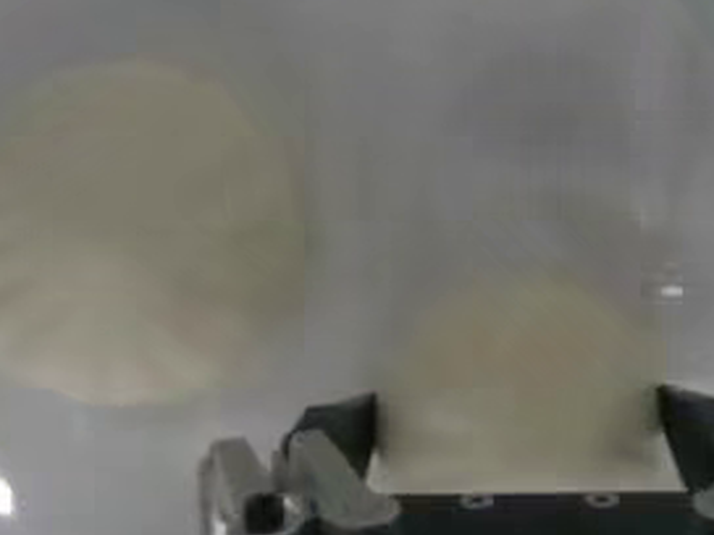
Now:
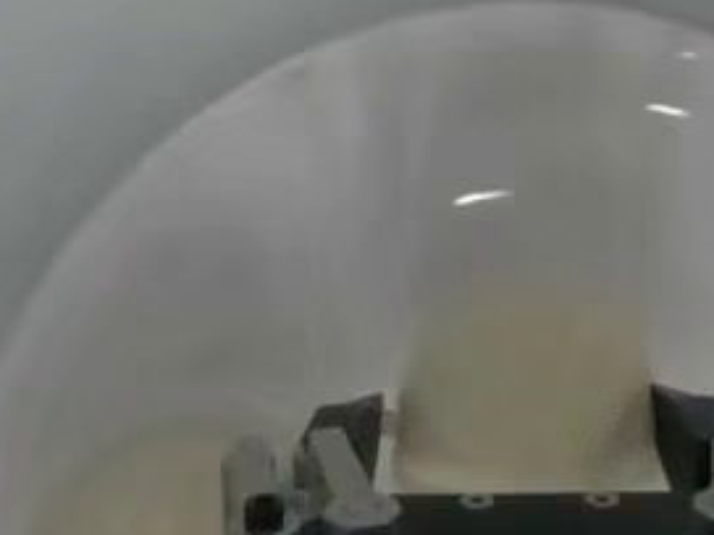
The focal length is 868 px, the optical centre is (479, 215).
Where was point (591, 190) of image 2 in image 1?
out of view
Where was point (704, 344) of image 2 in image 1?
[424, 179]
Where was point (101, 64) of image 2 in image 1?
out of view
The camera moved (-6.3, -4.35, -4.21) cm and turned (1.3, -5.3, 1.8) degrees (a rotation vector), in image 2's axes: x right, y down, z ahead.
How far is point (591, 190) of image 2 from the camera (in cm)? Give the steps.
Same point in image 1: out of view, so can't triangulate
Estimated depth ≈ 25.5 cm
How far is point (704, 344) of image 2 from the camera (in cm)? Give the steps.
Same point in image 1: (424, 179)
Lens distortion: small
Corrected for the turn = (424, 179) rotated by (-1.3, 5.3, -1.8) degrees = (504, 199)
Parallax in x = 504 − 704 = -200 px
Pixels from centre = 504 − 479 = 25 px
Depth = (focal length × move right − pixels from centre × move ahead) ÷ parallax = (868 × (-6.3) − 25 × (-4.21)) ÷ (-200) = (-5468.4 − (-105.25)) ÷ (-200) = -5363.15 ÷ (-200) = 26.8 cm
